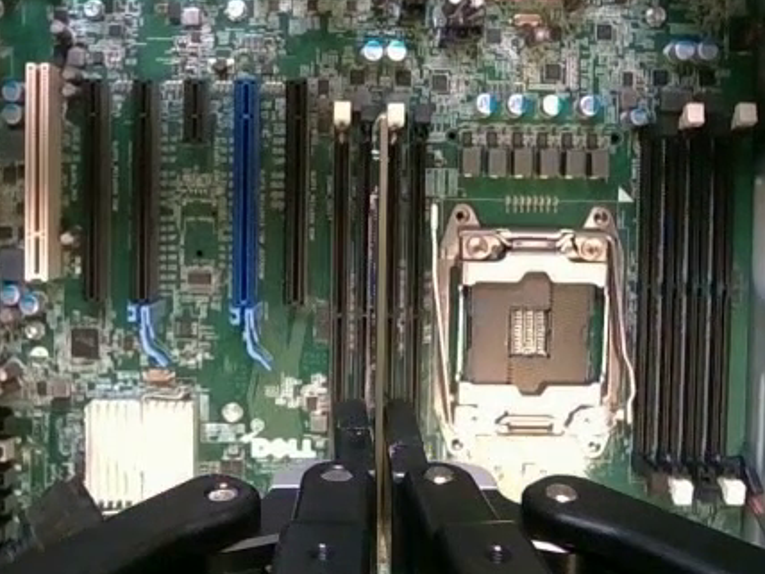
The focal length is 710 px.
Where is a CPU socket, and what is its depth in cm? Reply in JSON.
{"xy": [533, 320], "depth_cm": 28.5}
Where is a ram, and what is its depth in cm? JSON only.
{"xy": [383, 249], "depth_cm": 28.3}
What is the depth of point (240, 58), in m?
0.29
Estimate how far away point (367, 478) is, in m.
0.11
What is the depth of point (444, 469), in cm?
11.7
